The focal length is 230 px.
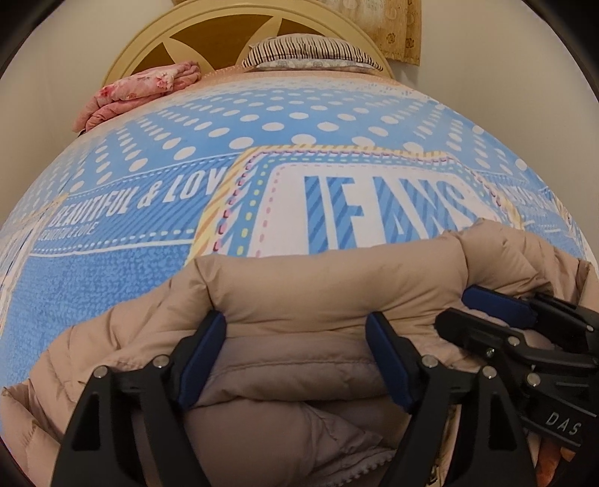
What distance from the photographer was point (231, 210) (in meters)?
0.175

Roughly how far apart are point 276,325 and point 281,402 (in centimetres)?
3.7

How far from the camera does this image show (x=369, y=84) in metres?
0.542

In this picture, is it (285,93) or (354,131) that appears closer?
(354,131)

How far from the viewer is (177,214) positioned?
174 millimetres

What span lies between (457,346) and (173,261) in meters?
0.186

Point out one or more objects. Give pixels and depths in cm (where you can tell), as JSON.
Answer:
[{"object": "cream headboard", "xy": [150, 41]}, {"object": "striped pillow", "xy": [311, 53]}, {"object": "blue dotted cover", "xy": [262, 124], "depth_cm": 29.0}, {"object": "pink folded blanket", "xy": [142, 90], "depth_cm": 53.4}, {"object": "beige puffer jacket", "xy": [318, 277], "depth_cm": 10.8}]

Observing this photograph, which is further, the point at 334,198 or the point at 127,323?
the point at 334,198

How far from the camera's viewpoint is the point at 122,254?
148mm

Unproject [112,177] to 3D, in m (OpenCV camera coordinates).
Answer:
(-0.249, -0.109, 0.231)

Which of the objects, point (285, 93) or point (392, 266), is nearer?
point (392, 266)

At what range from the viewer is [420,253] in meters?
0.113

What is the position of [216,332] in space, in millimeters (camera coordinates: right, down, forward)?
(-35, 35, 97)

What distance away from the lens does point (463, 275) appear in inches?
4.34

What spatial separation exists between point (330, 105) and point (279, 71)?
59.6 cm

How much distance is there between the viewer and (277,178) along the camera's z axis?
20.1 cm

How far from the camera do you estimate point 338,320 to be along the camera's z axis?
0.108 meters

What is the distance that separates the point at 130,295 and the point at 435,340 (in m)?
0.192
